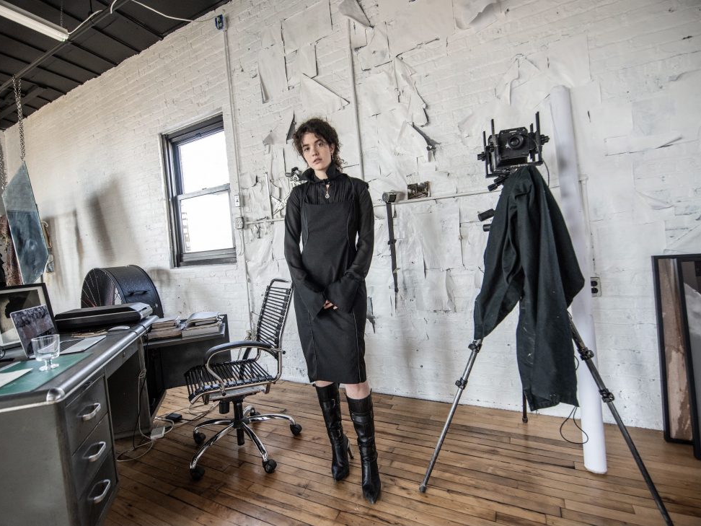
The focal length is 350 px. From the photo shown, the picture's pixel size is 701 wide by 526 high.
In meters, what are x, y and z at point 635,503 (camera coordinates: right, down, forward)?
(1.18, 1.00, 1.45)

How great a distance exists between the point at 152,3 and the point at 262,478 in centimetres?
407

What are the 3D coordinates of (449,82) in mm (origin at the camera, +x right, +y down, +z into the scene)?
(660, -1197, 2328)

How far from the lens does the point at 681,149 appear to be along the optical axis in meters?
1.81

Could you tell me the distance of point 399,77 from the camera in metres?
2.50

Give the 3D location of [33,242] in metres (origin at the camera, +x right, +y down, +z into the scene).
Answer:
(-3.86, -0.24, 4.33)

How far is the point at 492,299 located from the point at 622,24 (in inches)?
66.6

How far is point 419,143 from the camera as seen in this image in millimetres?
2456

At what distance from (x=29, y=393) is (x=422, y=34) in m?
2.79

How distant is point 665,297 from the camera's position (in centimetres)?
187

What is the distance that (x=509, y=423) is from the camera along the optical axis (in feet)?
7.12

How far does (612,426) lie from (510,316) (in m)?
0.82

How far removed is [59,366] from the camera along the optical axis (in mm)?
1371

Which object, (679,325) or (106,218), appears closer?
(679,325)

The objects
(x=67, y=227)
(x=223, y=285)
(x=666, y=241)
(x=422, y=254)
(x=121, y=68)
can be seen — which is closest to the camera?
(x=666, y=241)

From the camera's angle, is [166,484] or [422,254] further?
[422,254]

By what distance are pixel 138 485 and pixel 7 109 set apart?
6498mm

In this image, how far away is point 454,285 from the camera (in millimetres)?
2418

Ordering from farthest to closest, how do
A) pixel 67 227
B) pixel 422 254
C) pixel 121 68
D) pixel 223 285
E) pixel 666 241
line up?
pixel 67 227 > pixel 121 68 > pixel 223 285 > pixel 422 254 > pixel 666 241

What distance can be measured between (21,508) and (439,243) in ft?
7.58

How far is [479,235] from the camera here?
2315 mm

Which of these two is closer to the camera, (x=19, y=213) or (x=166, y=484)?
(x=166, y=484)

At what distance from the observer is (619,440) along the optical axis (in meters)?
1.91
